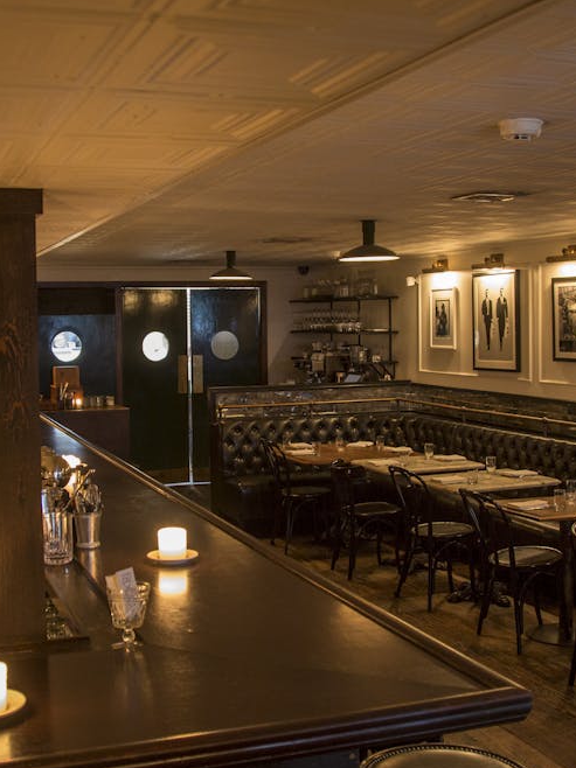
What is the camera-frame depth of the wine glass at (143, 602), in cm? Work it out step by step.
Opposite edges: (139, 581), (124, 646)
Physical size across the line of sight ~ 16.2 cm
Size in pixels = sqrt((139 - 124)**2 + (646 - 581)**2) = 67 px
Focal length ~ 1060 px
Depth = focal length * physical size / size in pixels = 1060 * 16.2 / 67 = 256.3 cm
